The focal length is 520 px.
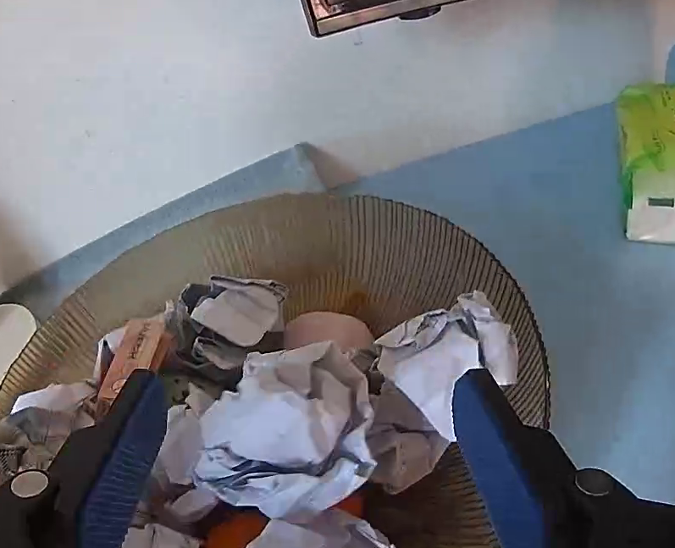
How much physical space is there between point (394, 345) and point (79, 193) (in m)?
0.312

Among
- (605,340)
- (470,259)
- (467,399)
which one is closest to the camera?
(467,399)

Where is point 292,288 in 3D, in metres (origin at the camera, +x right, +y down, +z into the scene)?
(-0.026, 0.009, 0.304)

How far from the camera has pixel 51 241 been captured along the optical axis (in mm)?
409

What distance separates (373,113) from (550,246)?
0.580 feet

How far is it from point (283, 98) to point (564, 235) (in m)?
0.231

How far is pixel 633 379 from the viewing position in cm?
24.2

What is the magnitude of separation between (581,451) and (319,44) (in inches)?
12.59

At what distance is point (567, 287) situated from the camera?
30.2cm

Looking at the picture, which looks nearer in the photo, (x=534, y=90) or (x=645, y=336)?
(x=645, y=336)

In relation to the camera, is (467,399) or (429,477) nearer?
(467,399)

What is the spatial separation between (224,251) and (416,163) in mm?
209

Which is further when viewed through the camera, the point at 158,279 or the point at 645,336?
the point at 158,279

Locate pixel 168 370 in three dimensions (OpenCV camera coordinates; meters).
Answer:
(-0.077, 0.045, 0.228)

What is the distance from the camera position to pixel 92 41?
31.9 cm

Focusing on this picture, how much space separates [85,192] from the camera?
1.281 feet

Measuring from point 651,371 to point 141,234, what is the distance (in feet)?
1.260

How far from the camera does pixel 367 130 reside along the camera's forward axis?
0.416 metres

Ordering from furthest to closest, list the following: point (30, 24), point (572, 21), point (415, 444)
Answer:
point (572, 21) → point (30, 24) → point (415, 444)

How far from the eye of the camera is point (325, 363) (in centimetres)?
18.2

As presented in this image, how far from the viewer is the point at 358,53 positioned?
373 mm

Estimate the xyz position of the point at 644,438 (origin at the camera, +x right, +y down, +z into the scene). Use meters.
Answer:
(0.151, 0.082, 0.216)

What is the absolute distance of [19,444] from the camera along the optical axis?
0.588 feet
